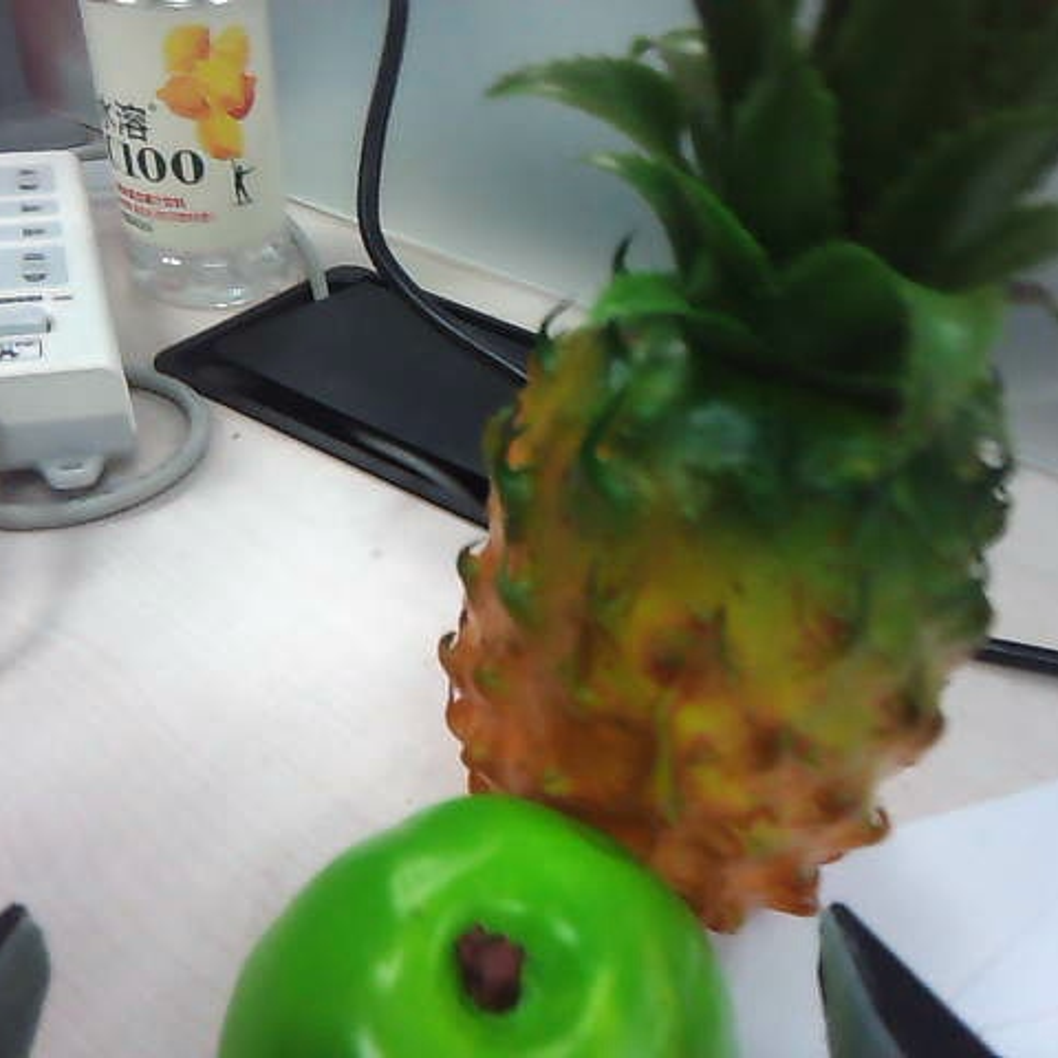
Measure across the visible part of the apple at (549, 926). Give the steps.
Actual size: about 6.1 cm
Opposite edges: (272, 926), (699, 926)
Size in the image = 699 - 272 = 427 px
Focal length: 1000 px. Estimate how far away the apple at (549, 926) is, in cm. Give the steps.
Distance from the camera = focal length * actual size / size in the image = 1000 * 6.1 / 427 = 14.3 cm
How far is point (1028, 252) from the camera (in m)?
0.13
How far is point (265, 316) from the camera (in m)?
0.39
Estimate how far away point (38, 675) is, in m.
0.25
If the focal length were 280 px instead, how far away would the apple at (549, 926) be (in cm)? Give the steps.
Distance from the camera = focal length * actual size / size in the image = 280 * 6.1 / 427 = 4.0 cm
